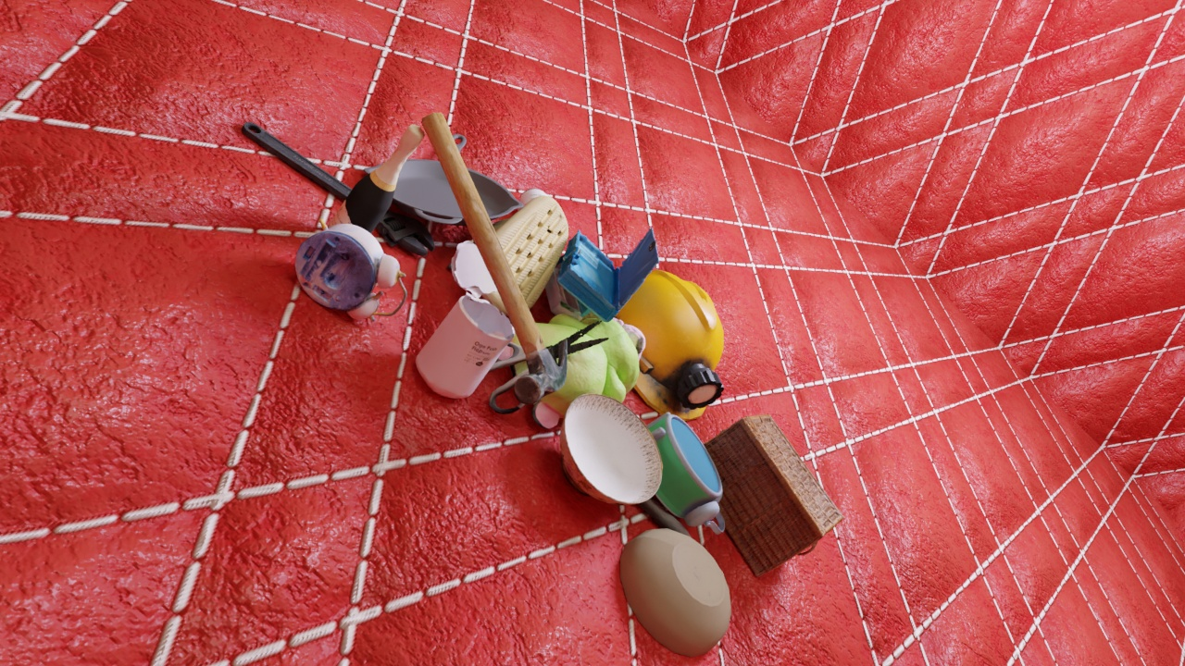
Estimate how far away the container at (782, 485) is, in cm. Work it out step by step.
Edge pixels: (725, 429), (807, 553)
Real span parallel to the image plane ≈ 20.4 cm
Span in pixels = √((807 - 725)² + (553 - 429)²) = 149 px
Focal length ≈ 850 px
Depth = focal length · real span / span in pixels = 850 · 20.4 / 149 = 116.4 cm
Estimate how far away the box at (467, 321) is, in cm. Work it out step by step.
Edge pixels: (479, 251), (429, 387)
Real span parallel to the image plane ≈ 16.6 cm
Span in pixels = √((479 - 429)² + (387 - 251)²) = 145 px
Depth = focal length · real span / span in pixels = 850 · 16.6 / 145 = 97.3 cm
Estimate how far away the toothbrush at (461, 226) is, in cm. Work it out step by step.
Edge pixels: (493, 222), (448, 269)
Real span parallel to the image plane ≈ 9.1 cm
Span in pixels = √((493 - 448)² + (269 - 222)²) = 65 px
Depth = focal length · real span / span in pixels = 850 · 9.1 / 65 = 119.0 cm
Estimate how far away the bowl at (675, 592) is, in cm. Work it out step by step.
Edge pixels: (675, 531), (675, 652)
Real span parallel to the image plane ≈ 14.0 cm
Span in pixels = 652 - 531 = 121 px
Depth = focal length · real span / span in pixels = 850 · 14.0 / 121 = 98.3 cm
